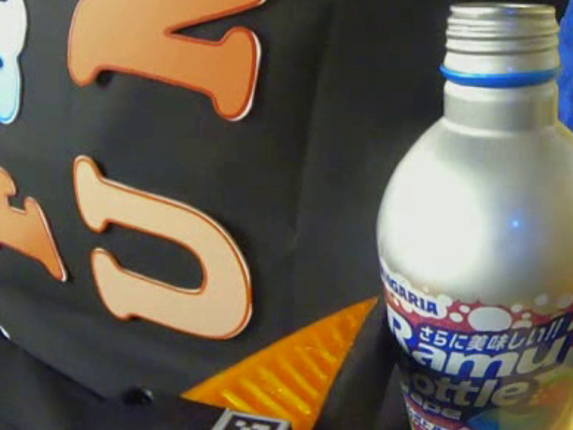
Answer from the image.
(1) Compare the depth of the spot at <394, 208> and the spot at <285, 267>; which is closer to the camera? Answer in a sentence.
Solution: Of the two, the spot at <394, 208> and the spot at <285, 267>, the one nearest the camera is the spot at <394, 208>.
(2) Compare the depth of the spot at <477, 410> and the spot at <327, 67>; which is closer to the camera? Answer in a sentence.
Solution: Of the two, the spot at <477, 410> and the spot at <327, 67>, the one nearest the camera is the spot at <477, 410>.
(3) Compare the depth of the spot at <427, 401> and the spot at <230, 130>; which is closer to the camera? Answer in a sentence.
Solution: Of the two, the spot at <427, 401> and the spot at <230, 130>, the one nearest the camera is the spot at <427, 401>.
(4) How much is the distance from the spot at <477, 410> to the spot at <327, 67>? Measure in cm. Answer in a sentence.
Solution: The segment joining the spot at <477, 410> and the spot at <327, 67> has a length of 48.0 cm.
